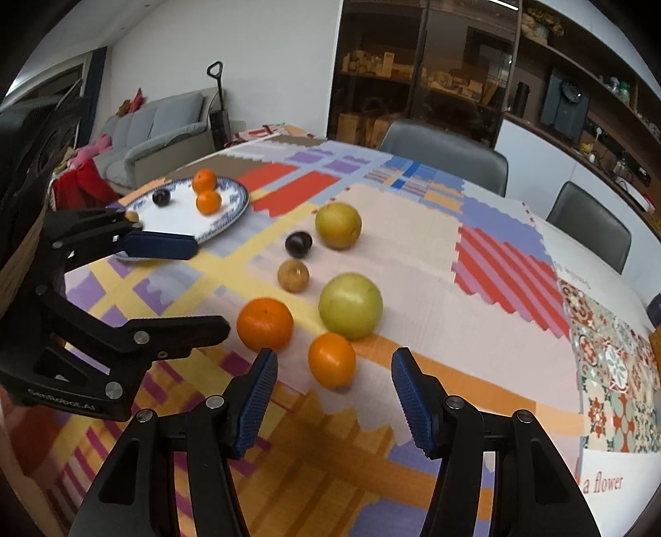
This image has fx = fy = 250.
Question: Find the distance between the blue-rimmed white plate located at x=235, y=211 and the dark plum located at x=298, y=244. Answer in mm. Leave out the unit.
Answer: 111

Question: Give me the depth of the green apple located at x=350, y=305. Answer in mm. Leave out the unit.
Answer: 171

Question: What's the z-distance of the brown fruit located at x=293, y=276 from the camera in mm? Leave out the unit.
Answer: 208

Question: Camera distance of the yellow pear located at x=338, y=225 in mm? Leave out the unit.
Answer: 244

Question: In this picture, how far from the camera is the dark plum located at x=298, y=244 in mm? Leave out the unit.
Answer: 243

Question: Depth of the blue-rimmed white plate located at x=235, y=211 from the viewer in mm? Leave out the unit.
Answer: 288

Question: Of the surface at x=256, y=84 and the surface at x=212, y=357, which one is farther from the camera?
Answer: surface at x=256, y=84

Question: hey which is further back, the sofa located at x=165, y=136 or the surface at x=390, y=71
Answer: sofa located at x=165, y=136

